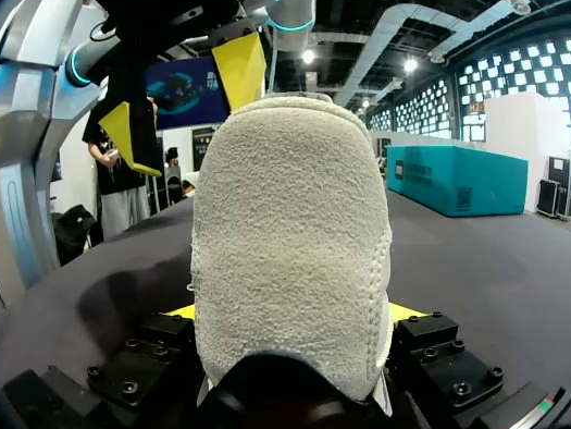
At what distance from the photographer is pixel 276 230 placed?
0.178ft

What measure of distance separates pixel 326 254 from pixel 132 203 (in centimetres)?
156.1

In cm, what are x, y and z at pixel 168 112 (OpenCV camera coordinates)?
(-92.5, -79.3, 149.6)

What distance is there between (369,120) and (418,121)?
1691 millimetres

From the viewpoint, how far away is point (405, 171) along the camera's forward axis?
1.830 feet

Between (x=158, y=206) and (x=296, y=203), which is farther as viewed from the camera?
(x=158, y=206)

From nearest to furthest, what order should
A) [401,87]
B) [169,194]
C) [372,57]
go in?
[169,194]
[372,57]
[401,87]

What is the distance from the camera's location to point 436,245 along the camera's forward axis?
253 mm

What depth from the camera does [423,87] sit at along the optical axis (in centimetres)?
530.0

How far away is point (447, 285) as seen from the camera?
0.166 m

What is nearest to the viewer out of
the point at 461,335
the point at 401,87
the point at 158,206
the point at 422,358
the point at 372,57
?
the point at 422,358

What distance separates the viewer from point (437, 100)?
16.597ft

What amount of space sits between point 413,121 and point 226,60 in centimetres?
755.3

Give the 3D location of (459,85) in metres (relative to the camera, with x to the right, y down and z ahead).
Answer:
(4.909, -3.744, 4.341)

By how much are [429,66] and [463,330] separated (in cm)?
770.9

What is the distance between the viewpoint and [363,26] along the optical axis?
3.866 meters

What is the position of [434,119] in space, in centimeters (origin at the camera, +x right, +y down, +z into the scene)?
(436.0, -285.0, 529.7)

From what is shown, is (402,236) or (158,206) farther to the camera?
(158,206)

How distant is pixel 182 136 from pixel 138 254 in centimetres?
428.4

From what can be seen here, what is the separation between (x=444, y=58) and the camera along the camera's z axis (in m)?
4.367

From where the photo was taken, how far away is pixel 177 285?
197 millimetres

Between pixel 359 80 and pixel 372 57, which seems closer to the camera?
pixel 372 57

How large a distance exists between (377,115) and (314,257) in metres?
7.955
